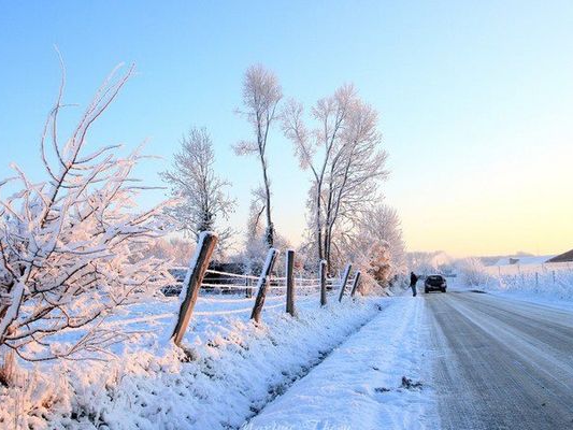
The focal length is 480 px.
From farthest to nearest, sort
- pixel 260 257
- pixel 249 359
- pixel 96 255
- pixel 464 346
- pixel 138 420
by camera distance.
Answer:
1. pixel 260 257
2. pixel 464 346
3. pixel 249 359
4. pixel 138 420
5. pixel 96 255

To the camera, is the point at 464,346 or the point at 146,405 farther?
the point at 464,346

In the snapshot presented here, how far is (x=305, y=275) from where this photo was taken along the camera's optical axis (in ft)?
101

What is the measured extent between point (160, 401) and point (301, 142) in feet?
87.6

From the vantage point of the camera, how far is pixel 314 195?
31.3 metres

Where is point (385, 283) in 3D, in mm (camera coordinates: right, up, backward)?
(8013, -5535, -38798)

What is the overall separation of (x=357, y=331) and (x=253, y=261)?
21459 millimetres

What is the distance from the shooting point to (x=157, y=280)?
369 centimetres

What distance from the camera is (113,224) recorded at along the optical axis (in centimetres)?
317

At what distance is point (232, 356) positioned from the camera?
5724 mm

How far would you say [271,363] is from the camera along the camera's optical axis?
6404mm

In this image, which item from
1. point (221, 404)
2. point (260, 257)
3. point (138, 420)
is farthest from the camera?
point (260, 257)

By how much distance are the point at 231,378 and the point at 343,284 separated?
1167cm

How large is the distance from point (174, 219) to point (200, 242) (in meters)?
2.00

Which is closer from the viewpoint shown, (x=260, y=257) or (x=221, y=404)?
(x=221, y=404)

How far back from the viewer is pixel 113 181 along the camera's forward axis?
10.4 ft

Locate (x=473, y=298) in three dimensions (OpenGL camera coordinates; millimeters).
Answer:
(10079, -4491, -25878)

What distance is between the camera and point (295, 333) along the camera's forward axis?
27.6 ft

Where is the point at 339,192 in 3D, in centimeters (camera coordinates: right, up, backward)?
(324, 136, -2945)

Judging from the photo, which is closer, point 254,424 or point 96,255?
point 96,255

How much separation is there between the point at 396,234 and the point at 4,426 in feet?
175

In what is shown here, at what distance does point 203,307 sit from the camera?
13.5 meters

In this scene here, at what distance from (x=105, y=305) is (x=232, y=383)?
243 cm
